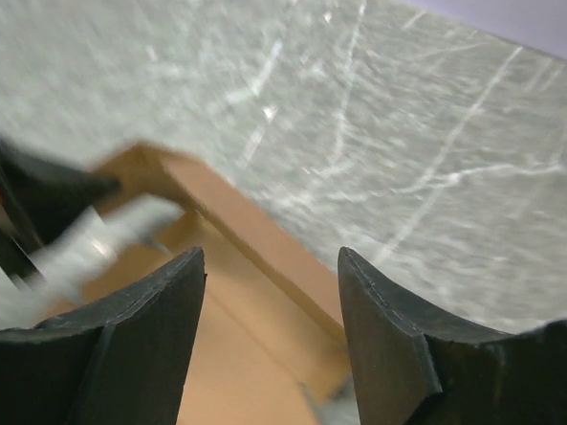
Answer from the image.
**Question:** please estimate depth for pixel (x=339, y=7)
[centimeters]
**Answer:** 55 cm.

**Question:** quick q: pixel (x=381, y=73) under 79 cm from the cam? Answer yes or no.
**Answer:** Yes.

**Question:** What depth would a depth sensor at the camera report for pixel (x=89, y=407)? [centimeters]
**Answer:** 6 cm.

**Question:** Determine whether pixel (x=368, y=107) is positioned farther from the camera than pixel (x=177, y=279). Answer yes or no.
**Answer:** Yes.

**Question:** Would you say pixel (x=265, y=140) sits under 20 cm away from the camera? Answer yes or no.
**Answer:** No.

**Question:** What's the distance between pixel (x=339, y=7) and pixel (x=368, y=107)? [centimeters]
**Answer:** 19 cm.

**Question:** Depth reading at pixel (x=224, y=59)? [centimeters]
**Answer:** 49 cm.

